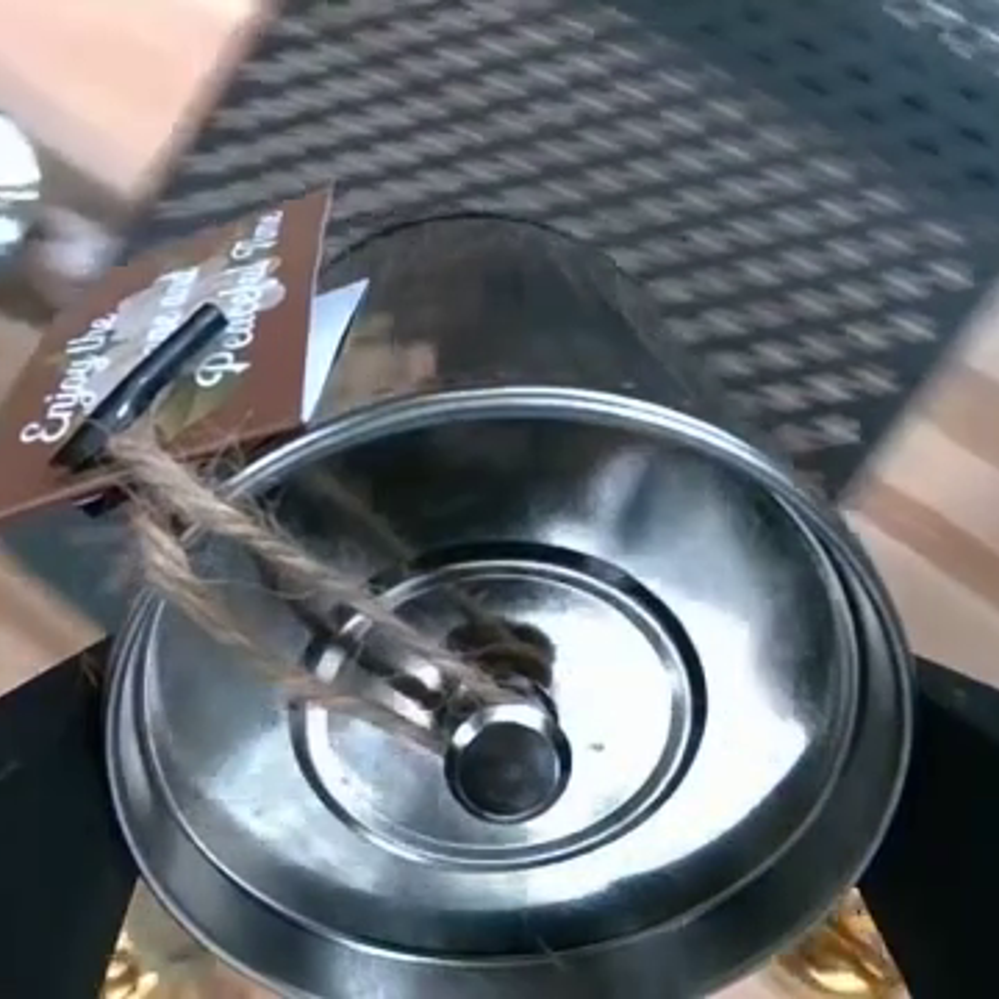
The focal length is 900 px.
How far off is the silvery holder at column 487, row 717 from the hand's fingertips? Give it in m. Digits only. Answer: 0.030
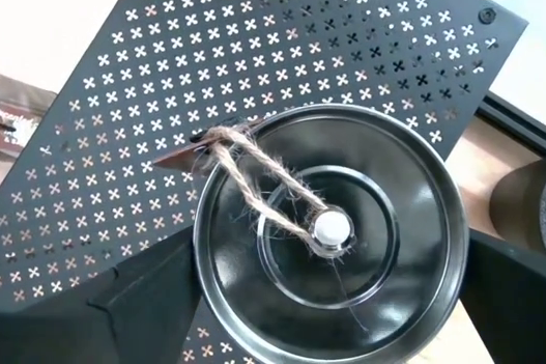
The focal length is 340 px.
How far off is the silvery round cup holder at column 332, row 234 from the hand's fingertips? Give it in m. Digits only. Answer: 0.020
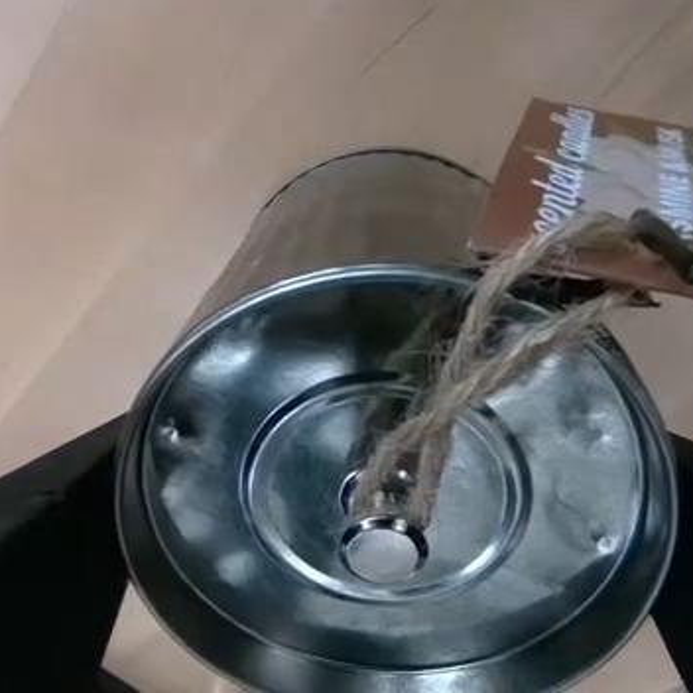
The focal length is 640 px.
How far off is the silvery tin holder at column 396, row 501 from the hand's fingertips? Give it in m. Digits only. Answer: 0.027
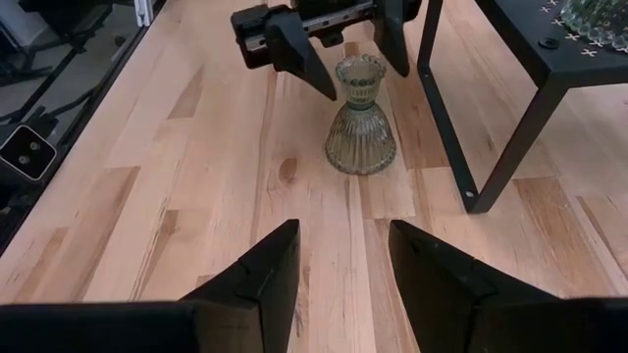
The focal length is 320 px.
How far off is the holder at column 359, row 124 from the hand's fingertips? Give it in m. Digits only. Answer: 0.179
